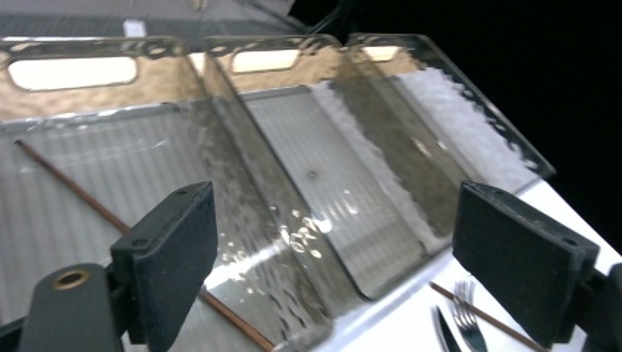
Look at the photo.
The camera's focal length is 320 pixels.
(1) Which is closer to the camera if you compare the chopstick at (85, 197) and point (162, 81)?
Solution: the chopstick at (85, 197)
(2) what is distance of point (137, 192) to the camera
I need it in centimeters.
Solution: 25.9 cm
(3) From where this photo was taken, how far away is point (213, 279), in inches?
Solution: 9.5 in
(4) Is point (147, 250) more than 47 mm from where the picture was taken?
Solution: yes
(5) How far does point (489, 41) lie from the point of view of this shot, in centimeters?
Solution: 99.1 cm
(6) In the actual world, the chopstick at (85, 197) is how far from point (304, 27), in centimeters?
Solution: 159.3 cm
